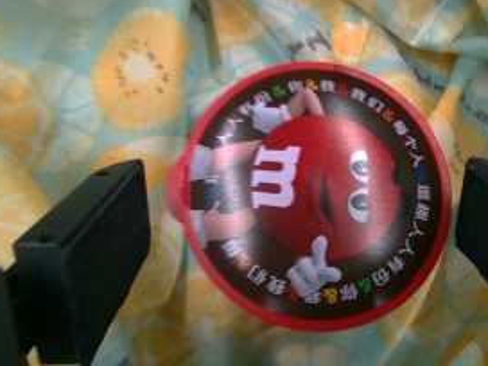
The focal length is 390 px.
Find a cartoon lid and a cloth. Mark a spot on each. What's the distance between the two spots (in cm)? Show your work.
Cartoon lid: pixel (309, 198), depth: about 8.7 cm
Cloth: pixel (72, 40), depth: about 15.6 cm
Gap in the image plane: about 10.4 cm
Depth gap = 15.6 - 8.7 = 6.9 cm
Total distance = sqrt(gap in the image plane^2 + depth gap^2) = sqrt(10.4^2 + 6.9^2) = 12.5 cm
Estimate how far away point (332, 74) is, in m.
0.092
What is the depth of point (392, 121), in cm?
8.4
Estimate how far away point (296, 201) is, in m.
0.087
